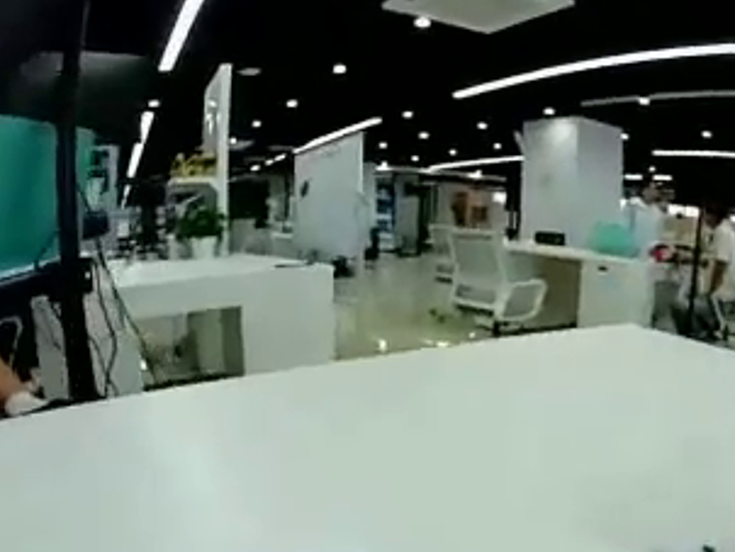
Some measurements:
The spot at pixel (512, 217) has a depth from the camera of 209.3 inches.
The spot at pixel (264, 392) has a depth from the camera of 20.3 inches.
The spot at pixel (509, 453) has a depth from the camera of 14.3 inches.
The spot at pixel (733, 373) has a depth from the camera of 22.3 inches.
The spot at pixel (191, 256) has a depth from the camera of 120.4 inches.
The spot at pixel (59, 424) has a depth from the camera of 17.1 inches.
